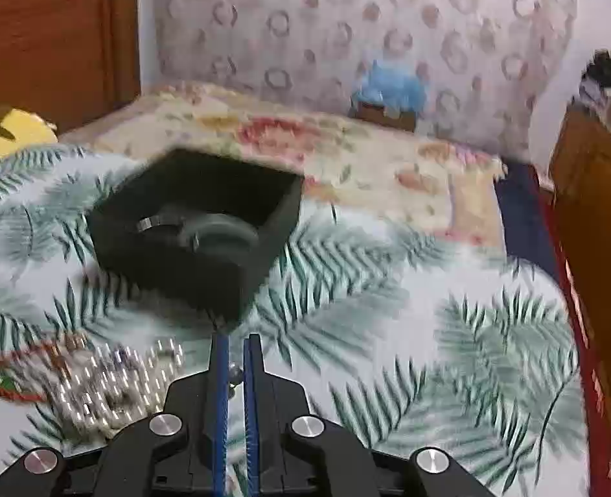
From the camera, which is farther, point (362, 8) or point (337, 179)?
point (362, 8)

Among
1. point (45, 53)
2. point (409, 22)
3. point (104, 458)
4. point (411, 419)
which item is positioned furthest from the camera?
point (409, 22)

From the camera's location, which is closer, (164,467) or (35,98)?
(164,467)

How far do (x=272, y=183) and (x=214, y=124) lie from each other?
1.027 meters

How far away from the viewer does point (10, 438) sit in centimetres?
16.7

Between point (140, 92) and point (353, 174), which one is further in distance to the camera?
point (140, 92)

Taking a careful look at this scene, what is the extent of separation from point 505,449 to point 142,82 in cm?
255.5

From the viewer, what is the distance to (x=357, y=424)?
221 millimetres

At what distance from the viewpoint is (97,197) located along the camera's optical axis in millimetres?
370

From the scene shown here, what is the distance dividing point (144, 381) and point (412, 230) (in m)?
0.276

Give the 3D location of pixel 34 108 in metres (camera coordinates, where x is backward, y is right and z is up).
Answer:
(-0.946, -0.799, 0.433)

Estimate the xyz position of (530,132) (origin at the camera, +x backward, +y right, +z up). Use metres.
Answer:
(-1.875, 1.255, 0.613)

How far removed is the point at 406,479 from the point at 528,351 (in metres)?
0.265

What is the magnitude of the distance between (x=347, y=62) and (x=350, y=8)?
300 mm

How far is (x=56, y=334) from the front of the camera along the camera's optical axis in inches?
9.19

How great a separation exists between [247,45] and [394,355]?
2.131 metres

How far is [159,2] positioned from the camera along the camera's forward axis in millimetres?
1909

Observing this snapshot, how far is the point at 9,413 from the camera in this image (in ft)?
0.587

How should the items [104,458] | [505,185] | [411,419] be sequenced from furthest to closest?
[505,185], [411,419], [104,458]

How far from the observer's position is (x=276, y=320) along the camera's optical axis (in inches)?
10.93

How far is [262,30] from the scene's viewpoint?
1927 mm

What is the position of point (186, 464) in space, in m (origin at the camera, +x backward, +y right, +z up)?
(-0.069, -0.022, -0.043)

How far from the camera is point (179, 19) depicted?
1958 mm
